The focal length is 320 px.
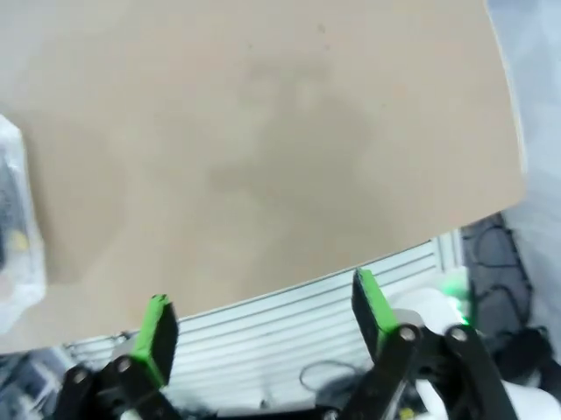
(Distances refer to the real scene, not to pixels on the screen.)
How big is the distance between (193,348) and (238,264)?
1.166 ft

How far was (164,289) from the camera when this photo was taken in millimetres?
435

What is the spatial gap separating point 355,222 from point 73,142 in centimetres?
39.6

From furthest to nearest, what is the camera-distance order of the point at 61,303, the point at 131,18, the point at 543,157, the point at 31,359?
the point at 31,359
the point at 543,157
the point at 61,303
the point at 131,18

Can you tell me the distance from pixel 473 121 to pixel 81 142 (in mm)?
515

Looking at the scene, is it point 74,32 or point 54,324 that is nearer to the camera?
point 74,32

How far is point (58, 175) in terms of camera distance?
15.11 inches

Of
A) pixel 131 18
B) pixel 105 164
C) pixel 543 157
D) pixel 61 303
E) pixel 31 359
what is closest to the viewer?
pixel 131 18

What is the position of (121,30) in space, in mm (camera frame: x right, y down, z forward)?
(-198, -232, 311)

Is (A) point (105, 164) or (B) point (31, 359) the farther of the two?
(B) point (31, 359)

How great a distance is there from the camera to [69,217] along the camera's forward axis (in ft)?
1.332

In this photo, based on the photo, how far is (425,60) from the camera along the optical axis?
0.314 metres

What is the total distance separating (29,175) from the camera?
387 mm

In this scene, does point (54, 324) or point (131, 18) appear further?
point (54, 324)

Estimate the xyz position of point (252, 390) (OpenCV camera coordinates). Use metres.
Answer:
(-0.071, 0.428, 0.697)

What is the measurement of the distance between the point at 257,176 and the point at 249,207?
0.041 m

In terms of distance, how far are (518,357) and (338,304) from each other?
5.362 feet

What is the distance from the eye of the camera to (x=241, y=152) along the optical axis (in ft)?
1.190

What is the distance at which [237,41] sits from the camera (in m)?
0.317

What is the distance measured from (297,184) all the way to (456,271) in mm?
418

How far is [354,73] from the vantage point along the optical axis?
0.325 meters

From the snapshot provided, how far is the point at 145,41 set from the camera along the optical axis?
317 millimetres

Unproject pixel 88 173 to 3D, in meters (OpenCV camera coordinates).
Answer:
(-0.265, -0.059, 0.378)
